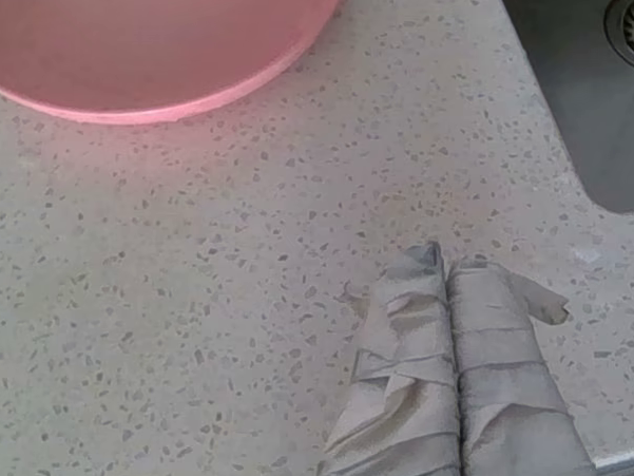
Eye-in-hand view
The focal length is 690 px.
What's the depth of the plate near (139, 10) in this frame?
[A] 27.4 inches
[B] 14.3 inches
B
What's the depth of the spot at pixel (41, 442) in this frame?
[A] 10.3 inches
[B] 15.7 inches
A
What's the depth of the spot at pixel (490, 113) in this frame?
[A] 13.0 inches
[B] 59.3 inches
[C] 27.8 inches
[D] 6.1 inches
A
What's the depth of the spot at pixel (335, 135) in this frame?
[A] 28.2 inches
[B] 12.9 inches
B
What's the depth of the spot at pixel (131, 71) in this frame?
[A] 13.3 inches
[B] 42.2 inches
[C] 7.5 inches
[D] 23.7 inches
A
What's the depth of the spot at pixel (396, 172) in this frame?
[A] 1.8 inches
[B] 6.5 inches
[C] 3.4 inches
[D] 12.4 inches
D
